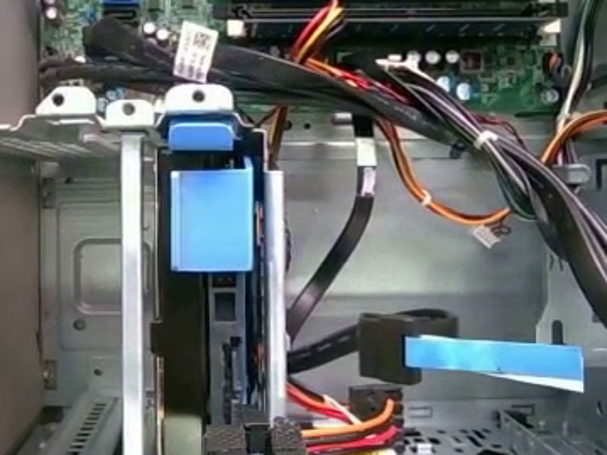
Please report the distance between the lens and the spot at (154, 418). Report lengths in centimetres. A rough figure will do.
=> That's 18 centimetres.
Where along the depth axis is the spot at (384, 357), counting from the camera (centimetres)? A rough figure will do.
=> Roughly 15 centimetres from the viewpoint.
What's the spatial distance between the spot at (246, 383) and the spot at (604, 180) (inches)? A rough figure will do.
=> My estimate is 7 inches.
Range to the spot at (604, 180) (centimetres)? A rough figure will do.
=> The camera is 29 centimetres from the spot at (604, 180).
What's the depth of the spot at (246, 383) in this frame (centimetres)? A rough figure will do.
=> Close to 18 centimetres.
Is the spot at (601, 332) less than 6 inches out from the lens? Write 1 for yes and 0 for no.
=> 0
